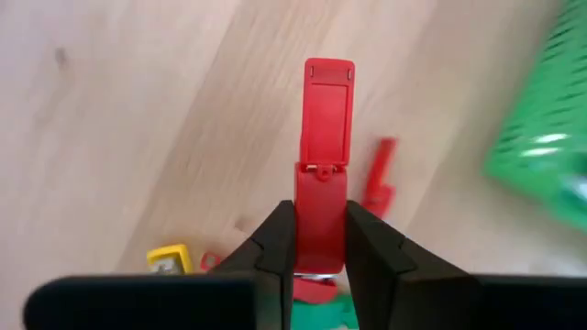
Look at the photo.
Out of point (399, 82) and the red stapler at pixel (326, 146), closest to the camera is the red stapler at pixel (326, 146).
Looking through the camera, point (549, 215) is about 18.9 centimeters away.
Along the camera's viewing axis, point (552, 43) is 16.7 centimeters out.
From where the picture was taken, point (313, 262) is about 9.1 centimeters away.
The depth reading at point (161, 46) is 14.6 centimeters.
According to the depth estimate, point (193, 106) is 15.2 centimeters from the camera.
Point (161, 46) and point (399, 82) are 12.6 centimeters apart.
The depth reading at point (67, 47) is 14.1 centimeters.
